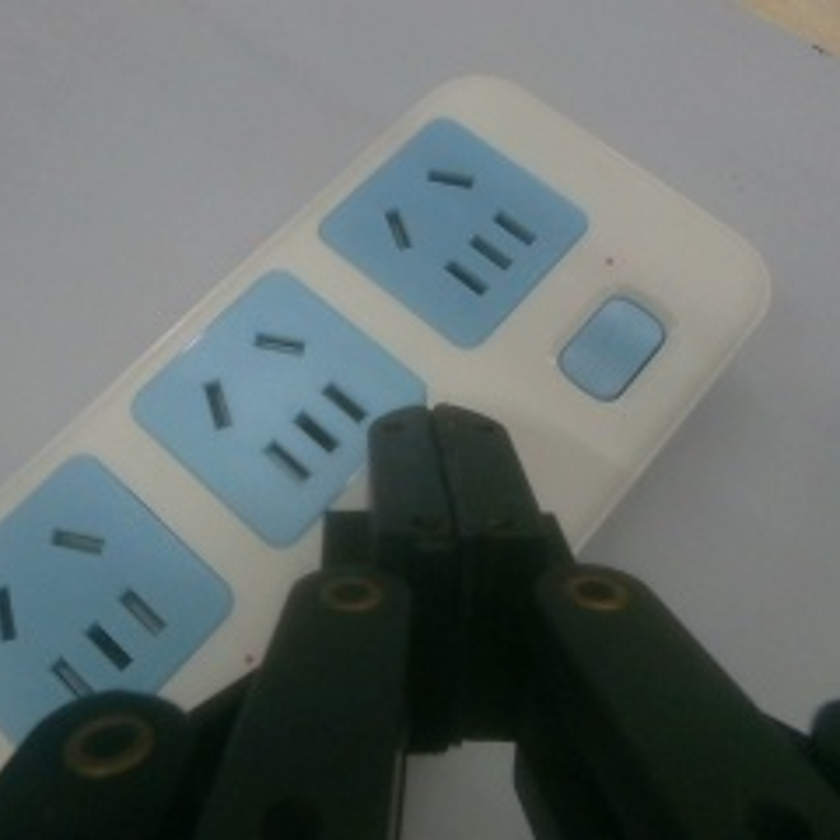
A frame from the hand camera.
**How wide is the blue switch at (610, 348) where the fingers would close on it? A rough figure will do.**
About 12 mm

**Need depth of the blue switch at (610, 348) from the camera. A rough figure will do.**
About 121 mm

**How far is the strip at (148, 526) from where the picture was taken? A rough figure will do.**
About 110 mm

